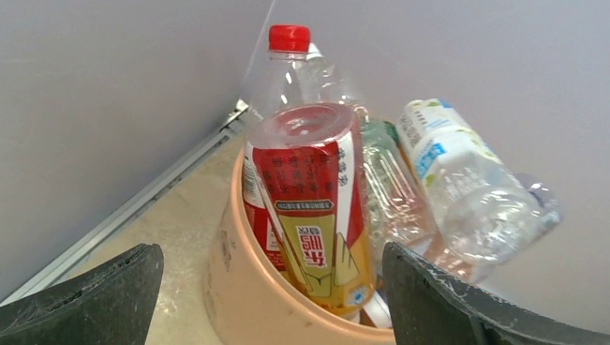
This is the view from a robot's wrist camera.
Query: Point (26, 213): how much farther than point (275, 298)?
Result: It's 8.0cm deeper.
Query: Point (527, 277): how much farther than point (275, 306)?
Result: It's 32.3cm deeper.
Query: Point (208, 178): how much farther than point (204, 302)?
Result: It's 12.3cm deeper.
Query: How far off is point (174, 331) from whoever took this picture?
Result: That's 46.7cm.
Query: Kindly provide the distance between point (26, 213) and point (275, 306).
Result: Just about 26.9cm.
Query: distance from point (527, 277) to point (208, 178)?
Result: Just about 51.7cm.
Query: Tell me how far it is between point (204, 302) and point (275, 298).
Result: roughly 21.6cm
